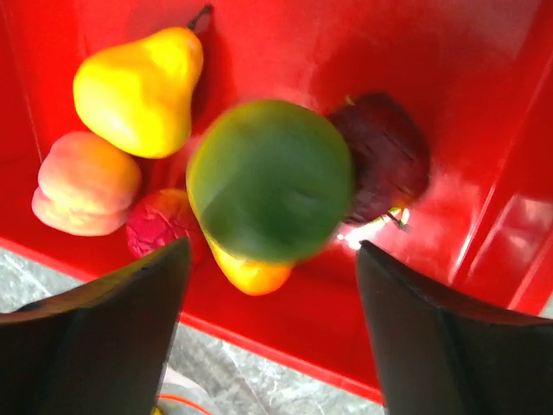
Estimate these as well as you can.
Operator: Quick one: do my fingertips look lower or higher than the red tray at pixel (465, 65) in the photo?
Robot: In the photo, the fingertips appear lower than the red tray at pixel (465, 65).
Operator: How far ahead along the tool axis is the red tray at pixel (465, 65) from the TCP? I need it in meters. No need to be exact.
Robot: About 0.10 m along the axis.
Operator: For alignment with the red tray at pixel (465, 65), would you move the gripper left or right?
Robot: The red tray at pixel (465, 65)? right.
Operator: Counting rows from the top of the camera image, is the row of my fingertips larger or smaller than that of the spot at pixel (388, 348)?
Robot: The row number is smaller for the fingertips.
